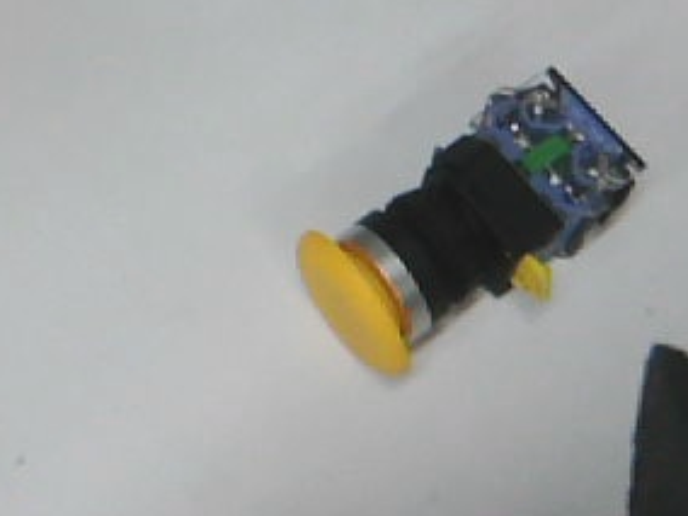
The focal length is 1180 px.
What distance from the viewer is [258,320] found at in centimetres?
28.7

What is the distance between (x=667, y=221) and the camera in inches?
11.64

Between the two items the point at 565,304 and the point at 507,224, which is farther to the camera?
the point at 565,304

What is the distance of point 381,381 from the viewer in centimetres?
28.3

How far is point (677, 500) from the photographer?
0.098 metres

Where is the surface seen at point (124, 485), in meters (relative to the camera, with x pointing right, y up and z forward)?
(-0.051, -0.053, 0.275)

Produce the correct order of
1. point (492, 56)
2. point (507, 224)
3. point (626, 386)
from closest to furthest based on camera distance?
point (507, 224), point (626, 386), point (492, 56)

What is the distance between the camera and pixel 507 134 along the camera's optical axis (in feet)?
0.890

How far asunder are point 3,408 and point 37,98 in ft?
0.269

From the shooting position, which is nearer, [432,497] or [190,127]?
[432,497]

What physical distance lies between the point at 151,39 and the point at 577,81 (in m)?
0.111

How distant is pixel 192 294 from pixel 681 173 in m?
0.122

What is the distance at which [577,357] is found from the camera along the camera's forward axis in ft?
0.938

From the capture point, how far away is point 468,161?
0.268 metres

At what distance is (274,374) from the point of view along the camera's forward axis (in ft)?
0.929

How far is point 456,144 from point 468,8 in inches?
2.29

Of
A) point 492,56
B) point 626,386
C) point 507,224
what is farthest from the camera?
point 492,56

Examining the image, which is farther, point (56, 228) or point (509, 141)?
point (56, 228)

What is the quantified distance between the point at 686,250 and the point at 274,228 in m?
0.097

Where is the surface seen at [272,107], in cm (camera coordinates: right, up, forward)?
(-1.8, 3.9, 30.6)

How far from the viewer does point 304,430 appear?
0.279 meters

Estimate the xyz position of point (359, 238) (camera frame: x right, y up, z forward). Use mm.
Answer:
(3, 4, 262)

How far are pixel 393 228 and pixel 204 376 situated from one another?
0.060 m
